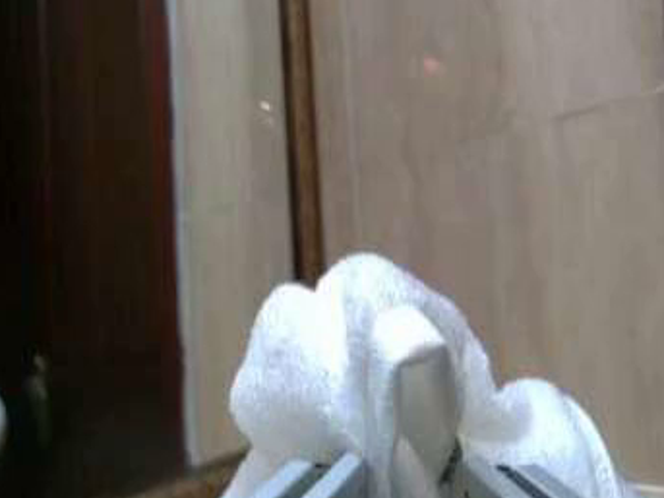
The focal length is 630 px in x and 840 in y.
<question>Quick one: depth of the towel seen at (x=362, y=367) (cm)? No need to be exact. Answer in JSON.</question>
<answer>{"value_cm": 19}</answer>
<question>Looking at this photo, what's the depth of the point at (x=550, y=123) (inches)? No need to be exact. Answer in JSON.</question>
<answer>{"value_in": 26}</answer>
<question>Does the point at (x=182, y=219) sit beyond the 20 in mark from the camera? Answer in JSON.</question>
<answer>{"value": true}</answer>
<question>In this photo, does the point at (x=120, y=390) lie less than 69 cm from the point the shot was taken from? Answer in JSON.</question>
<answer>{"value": false}</answer>
